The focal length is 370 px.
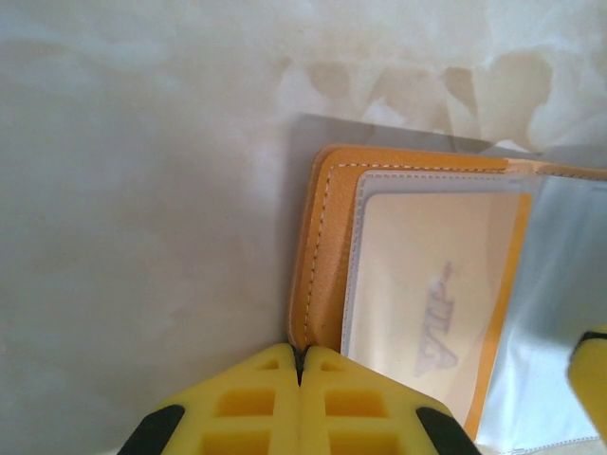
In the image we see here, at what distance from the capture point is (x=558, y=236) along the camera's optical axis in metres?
0.112

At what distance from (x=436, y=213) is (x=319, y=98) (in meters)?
0.040

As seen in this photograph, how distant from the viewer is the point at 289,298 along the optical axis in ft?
0.290

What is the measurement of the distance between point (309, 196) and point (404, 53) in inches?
1.54

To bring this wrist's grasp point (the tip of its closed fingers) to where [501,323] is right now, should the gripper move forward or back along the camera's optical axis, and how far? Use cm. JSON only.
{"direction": "forward", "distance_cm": 1.8}

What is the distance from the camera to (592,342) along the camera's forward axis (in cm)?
10.5

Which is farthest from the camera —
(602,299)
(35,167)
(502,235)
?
(602,299)

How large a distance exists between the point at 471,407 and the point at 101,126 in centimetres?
12.7

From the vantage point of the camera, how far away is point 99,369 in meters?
0.076

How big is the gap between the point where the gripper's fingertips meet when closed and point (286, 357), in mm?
12

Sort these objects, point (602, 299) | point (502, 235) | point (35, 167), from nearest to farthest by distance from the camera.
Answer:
point (35, 167) → point (502, 235) → point (602, 299)

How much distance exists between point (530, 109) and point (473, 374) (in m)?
0.080

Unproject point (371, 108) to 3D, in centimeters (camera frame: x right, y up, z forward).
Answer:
(1.7, 2.8, 8.4)

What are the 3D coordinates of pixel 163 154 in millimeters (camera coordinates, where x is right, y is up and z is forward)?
(-25, 14, 70)

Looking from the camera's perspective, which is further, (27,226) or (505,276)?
(505,276)

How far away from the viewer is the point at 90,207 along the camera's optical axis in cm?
6.7

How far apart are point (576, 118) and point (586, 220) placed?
0.032m

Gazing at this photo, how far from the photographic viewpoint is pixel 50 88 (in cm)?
6.0

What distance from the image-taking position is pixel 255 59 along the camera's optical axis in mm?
71

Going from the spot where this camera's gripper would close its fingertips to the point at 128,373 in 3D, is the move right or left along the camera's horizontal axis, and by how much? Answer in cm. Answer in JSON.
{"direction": "left", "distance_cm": 3.7}

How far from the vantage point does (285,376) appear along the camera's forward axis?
0.074 metres

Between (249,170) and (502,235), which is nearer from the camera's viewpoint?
(249,170)

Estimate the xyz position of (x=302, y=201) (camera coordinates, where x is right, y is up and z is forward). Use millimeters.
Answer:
(1, 7, 84)

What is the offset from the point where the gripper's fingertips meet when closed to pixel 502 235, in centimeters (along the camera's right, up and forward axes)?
(5.6, 3.3, 0.8)

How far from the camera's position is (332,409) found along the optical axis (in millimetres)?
72

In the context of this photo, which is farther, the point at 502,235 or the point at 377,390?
the point at 502,235
